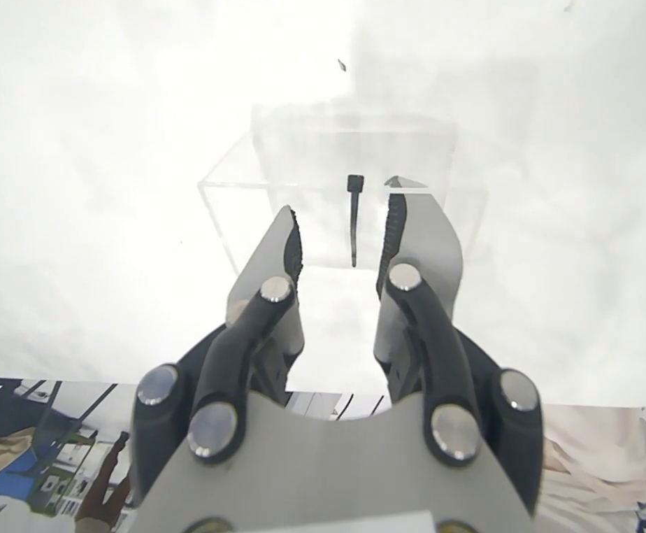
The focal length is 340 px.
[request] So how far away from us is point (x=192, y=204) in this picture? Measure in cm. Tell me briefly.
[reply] Its depth is about 17.3 cm.
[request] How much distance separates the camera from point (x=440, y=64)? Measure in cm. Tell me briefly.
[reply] About 9.8 cm.
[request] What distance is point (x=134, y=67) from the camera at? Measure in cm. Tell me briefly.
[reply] Looks like 11.8 cm.
